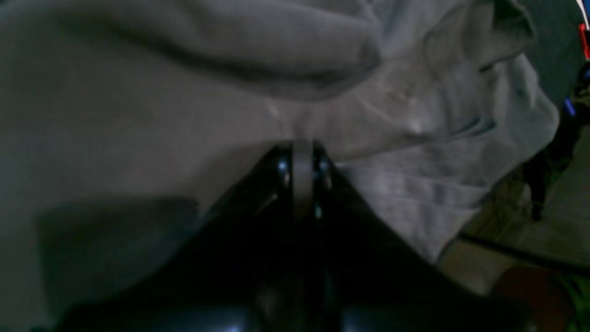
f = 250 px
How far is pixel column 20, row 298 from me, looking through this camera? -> It's about 6.9 centimeters away.
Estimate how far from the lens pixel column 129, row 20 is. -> Its depth is about 7.8 centimeters.
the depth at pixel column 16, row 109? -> Roughly 6.8 centimeters.
